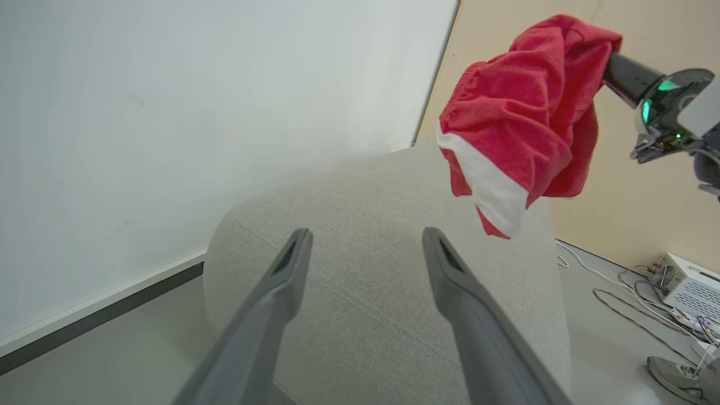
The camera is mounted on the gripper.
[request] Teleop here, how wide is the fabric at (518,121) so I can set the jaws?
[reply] 138 mm
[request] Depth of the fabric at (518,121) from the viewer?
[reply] 203 mm
